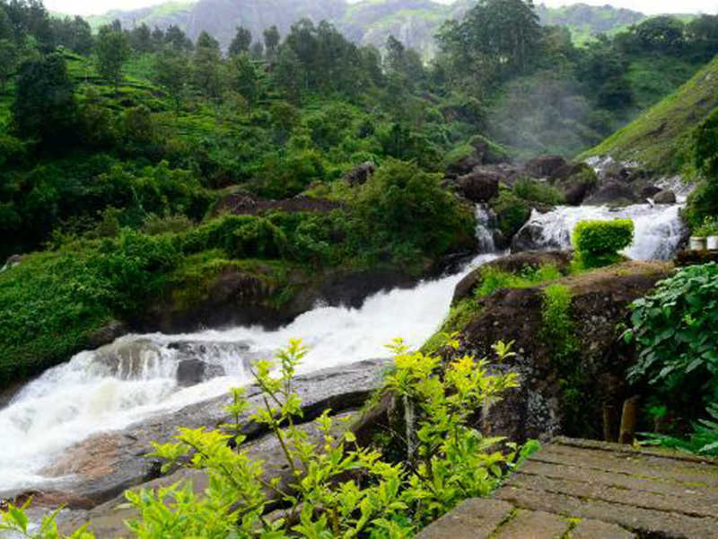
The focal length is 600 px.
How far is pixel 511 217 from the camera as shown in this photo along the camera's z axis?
23.8 metres

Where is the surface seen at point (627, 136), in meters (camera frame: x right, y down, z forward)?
(21.30, -10.56, 47.34)

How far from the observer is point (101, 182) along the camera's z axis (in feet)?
101

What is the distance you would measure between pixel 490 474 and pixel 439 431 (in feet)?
5.16

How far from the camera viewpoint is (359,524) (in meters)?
2.44

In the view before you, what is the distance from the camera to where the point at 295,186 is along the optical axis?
98.1 feet

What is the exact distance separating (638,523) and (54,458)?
1276 cm

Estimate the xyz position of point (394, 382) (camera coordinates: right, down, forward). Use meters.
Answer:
(0.19, 0.60, 3.18)

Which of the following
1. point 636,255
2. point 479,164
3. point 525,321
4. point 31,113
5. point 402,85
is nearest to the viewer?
point 525,321

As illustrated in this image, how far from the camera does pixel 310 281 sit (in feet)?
70.0

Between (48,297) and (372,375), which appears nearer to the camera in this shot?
(372,375)

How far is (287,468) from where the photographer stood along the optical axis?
827 centimetres

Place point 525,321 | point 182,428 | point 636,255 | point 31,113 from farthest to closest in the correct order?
1. point 31,113
2. point 636,255
3. point 525,321
4. point 182,428

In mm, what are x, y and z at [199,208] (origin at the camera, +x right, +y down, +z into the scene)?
(-8426, -3204, 31594)

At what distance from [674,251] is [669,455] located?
18.0 m

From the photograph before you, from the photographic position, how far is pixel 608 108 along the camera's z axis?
2522 inches

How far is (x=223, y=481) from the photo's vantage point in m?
2.65

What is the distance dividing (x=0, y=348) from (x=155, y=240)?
20.3 ft

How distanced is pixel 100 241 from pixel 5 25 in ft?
128

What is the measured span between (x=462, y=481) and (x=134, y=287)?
65.0 ft

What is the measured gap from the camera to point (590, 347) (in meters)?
6.51

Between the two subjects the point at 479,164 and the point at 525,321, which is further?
the point at 479,164

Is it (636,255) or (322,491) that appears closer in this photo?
(322,491)
